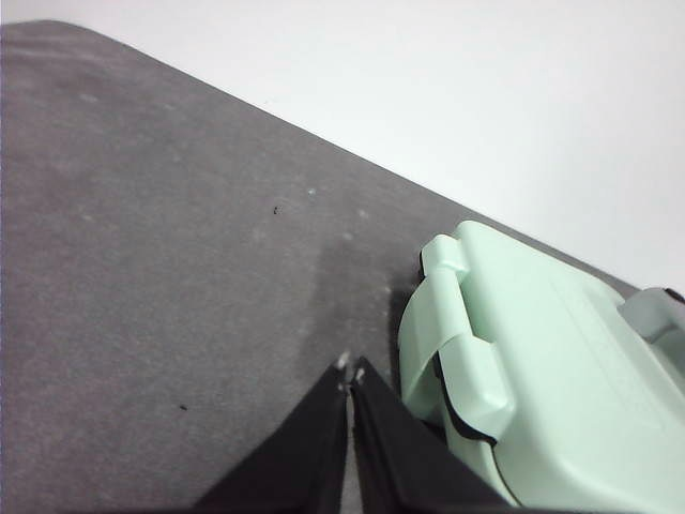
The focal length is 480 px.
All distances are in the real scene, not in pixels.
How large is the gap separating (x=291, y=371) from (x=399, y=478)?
0.783 feet

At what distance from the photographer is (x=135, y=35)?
2.130 ft

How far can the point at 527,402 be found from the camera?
9.24 inches

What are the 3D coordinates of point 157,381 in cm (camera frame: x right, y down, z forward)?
(-10.0, 6.5, 25.5)

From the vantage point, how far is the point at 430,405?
0.982 feet

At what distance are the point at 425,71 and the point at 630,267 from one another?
468 millimetres

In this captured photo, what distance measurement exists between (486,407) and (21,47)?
0.57m

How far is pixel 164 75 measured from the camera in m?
0.62

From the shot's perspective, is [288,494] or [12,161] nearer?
[288,494]

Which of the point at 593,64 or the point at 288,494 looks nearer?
the point at 288,494

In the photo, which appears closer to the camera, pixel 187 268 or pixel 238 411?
pixel 238 411

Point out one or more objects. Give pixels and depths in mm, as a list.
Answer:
- griddle (535, 365): 260 mm

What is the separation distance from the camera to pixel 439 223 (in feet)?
2.08

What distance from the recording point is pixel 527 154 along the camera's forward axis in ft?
2.35

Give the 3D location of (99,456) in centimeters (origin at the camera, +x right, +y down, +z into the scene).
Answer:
(-10.9, 8.6, 21.2)

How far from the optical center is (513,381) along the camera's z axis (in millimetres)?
246

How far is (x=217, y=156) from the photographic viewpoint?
50.0cm

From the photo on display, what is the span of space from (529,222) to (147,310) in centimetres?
63.1
